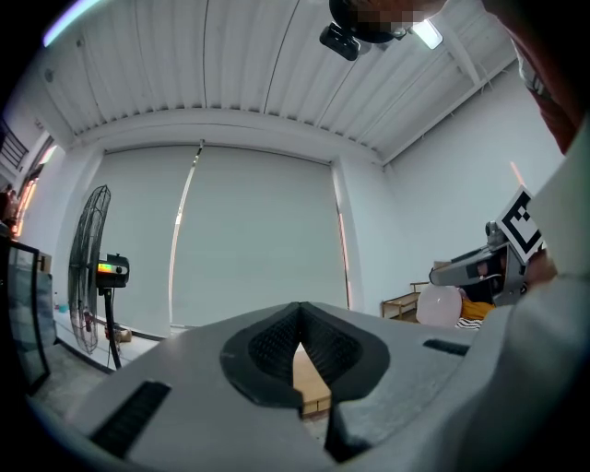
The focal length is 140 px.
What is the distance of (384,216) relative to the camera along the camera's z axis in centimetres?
168.0

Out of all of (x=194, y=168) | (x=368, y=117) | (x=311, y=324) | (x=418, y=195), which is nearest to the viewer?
(x=311, y=324)

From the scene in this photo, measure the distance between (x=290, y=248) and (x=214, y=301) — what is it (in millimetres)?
849

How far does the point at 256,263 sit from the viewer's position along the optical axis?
1.220m

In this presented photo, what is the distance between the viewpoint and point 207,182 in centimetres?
125.4

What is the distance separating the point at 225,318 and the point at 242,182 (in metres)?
1.312

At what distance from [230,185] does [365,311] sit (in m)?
1.876

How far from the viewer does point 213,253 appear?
112.1 centimetres

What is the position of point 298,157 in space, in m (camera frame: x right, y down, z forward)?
(0.061, -1.009, 1.712)

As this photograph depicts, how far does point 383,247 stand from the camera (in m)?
1.503

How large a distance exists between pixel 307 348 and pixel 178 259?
1.373 m

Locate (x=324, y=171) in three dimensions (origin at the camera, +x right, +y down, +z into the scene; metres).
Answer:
(0.415, -0.839, 1.792)

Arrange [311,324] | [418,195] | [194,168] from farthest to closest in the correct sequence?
[418,195], [194,168], [311,324]

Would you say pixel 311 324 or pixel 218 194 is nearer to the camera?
pixel 311 324

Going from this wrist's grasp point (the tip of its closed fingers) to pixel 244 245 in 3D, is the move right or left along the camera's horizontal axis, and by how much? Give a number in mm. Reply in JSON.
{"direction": "left", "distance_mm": 454}

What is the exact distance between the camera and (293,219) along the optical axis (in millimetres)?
1450

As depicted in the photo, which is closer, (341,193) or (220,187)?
(220,187)

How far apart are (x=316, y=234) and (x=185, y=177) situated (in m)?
1.535

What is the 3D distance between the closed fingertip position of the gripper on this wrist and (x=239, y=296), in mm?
1203

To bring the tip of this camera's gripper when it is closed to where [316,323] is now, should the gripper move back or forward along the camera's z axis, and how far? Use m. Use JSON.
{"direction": "back", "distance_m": 0.026}

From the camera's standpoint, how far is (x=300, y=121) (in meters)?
1.521

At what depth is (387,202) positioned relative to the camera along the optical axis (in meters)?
1.795

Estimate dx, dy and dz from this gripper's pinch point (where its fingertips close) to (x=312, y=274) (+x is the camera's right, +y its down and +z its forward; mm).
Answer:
(187, 364, 1257)

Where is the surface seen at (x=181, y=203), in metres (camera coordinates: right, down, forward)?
(-1.088, -0.289, 1.119)

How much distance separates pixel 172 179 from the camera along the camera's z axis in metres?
1.134

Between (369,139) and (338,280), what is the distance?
210.6 centimetres

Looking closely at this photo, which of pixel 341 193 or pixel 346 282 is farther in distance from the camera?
pixel 341 193
